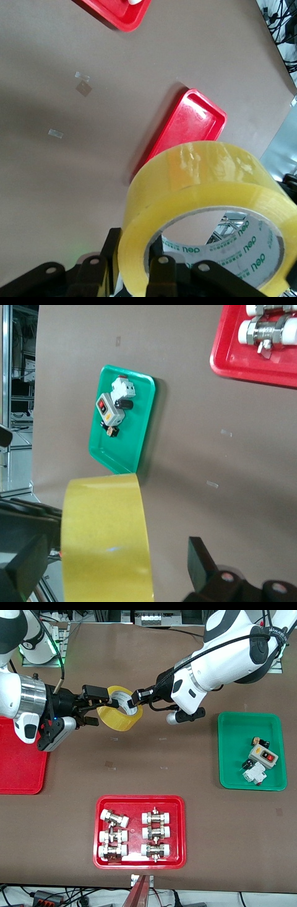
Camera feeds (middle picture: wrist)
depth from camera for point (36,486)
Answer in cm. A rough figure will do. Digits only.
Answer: 142
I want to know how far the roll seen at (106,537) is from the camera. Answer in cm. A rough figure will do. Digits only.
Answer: 13
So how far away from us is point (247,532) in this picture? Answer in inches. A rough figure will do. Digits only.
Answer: 21
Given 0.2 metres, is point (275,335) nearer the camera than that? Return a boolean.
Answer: False
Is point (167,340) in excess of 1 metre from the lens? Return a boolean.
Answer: False
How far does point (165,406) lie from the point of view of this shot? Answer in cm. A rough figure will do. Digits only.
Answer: 66
